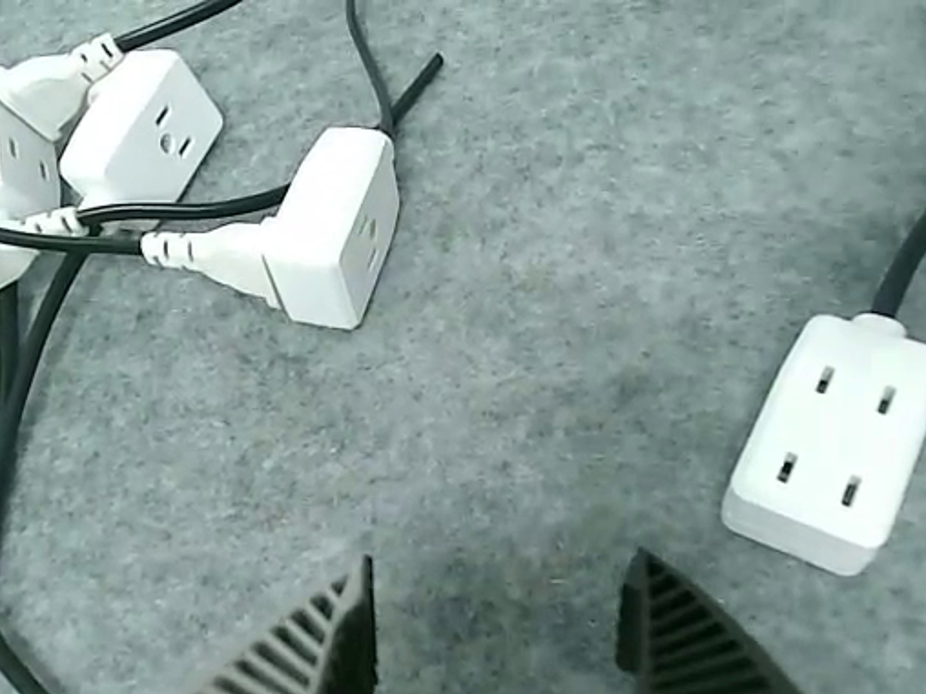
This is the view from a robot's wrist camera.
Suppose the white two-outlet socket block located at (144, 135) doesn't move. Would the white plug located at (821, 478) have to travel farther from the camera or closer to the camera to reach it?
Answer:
farther
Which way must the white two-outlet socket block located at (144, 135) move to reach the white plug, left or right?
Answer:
right
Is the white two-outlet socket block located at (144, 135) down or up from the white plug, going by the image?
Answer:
up
